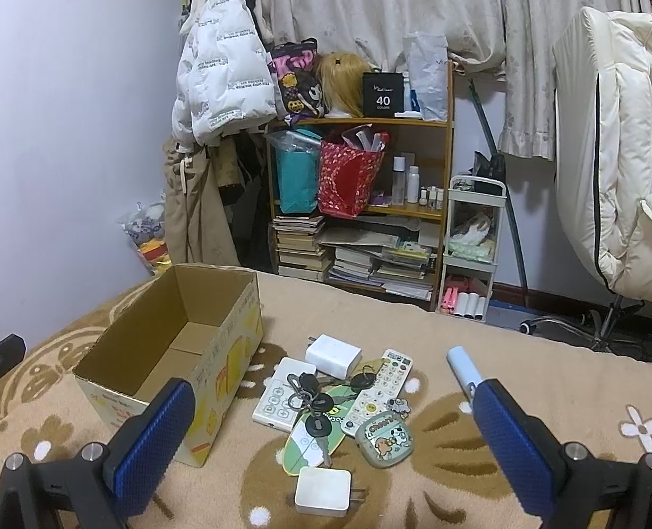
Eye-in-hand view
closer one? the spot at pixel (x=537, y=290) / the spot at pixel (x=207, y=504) The spot at pixel (x=207, y=504)
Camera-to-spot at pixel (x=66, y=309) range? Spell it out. Forty-one inches
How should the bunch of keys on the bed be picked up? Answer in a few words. Pinch one key's black head and lift.
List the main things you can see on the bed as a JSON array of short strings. ["open cardboard box", "white power adapters", "white remote controls", "bunch of keys", "green rounded case with a cartoon picture", "green and white flat card-like item", "light blue and white cylinder"]
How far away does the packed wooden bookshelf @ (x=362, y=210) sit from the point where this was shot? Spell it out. Forty-four inches
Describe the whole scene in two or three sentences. A bed with a tan patterned cover holds an open cardboard box and a pile of small items, including keys, remote controls and white power adapters. Two dark gripper arms with blue pads reach in from the bottom corners. Behind the bed are a full wooden shelf, a small white cart, hanging clothes, light curtains and a cream padded chair.
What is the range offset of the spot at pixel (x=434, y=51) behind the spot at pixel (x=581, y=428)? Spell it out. Twenty-three inches
